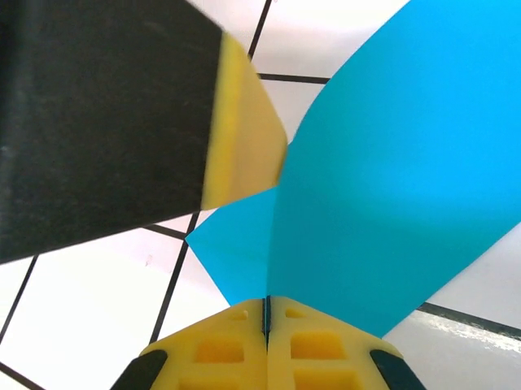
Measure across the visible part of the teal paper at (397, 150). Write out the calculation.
Actual size ≈ 10.4 cm
Endpoints: (327, 85), (494, 241)
Apparent size = √((494 − 327)² + (241 − 85)²) = 229 px
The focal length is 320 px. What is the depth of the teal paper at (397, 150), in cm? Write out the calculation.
Distance = focal length × actual size ÷ apparent size = 320 × 10.4 ÷ 229 = 14.5 cm
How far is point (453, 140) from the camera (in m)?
0.143
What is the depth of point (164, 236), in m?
0.176
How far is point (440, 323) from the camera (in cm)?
12.7
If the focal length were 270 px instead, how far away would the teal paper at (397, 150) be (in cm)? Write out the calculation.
Distance = focal length × actual size ÷ apparent size = 270 × 10.4 ÷ 229 = 12.3 cm
